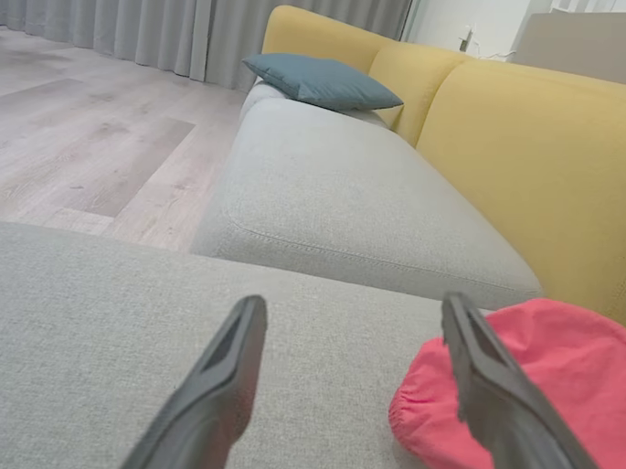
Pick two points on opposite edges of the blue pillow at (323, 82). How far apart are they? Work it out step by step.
Real size ≈ 65.5 cm
Opposite edges: (243, 61), (401, 103)
Apparent size = √((401 - 243)² + (103 - 61)²) = 163 px
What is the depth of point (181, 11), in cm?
318.9
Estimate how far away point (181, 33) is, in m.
3.249
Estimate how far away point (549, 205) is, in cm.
84.5
